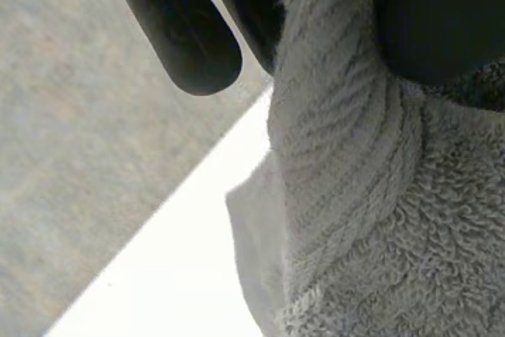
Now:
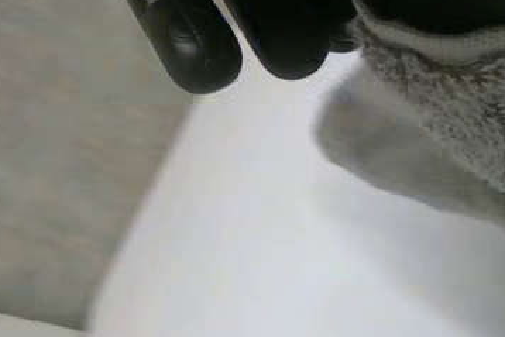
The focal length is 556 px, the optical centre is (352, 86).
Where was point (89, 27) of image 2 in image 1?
[112, 37]
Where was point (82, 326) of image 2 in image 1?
out of view
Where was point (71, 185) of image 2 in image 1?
[43, 209]
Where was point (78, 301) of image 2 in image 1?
out of view
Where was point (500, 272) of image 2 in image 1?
out of view
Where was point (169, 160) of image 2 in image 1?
[160, 209]
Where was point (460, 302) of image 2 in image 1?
out of view
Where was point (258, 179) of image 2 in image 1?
[220, 265]
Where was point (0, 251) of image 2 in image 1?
out of view
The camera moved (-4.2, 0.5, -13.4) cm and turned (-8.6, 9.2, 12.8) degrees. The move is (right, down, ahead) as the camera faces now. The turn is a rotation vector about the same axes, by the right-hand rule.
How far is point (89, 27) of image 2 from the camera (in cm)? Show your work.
Same point in image 1: (112, 37)
Lens distortion: small
With the camera's turn undone = (112, 37) rotated by (8.6, -9.2, -12.8) degrees = (-24, 15)
Shift in x = -24 - 89 = -113 px
Pixels from centre = -24 - 352 = -376 px
Depth = (focal length * move right - pixels from centre * move ahead) / shift = (556 * (-4.2) - (-376) * (-13.4)) / (-113) = (-2335.2 - 5038.4) / (-113) = -7373.6 / (-113) = 65.3 cm
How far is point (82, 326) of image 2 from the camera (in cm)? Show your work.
Same point in image 1: out of view, so can't triangulate
Depth by eye: about 68.3 cm
